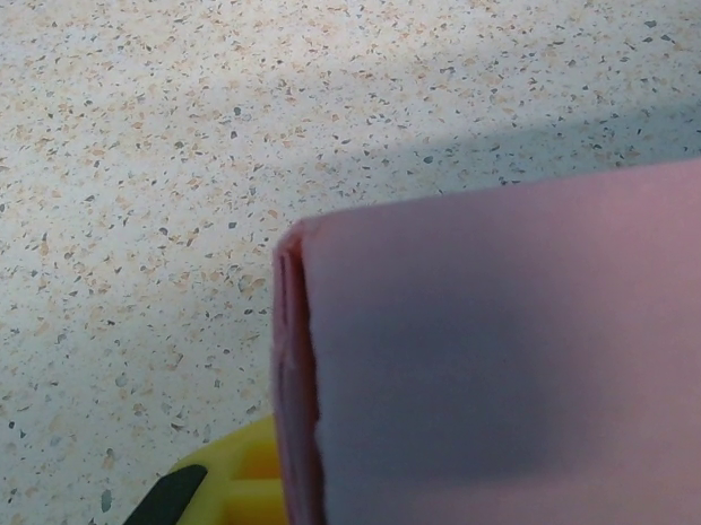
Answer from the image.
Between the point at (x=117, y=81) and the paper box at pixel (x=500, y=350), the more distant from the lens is the point at (x=117, y=81).
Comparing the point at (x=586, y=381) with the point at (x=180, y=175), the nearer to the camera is the point at (x=586, y=381).
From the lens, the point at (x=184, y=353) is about 14.0 cm away.
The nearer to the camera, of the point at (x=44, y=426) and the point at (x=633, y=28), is the point at (x=44, y=426).
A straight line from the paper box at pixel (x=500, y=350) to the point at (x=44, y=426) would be 15.3 cm long.
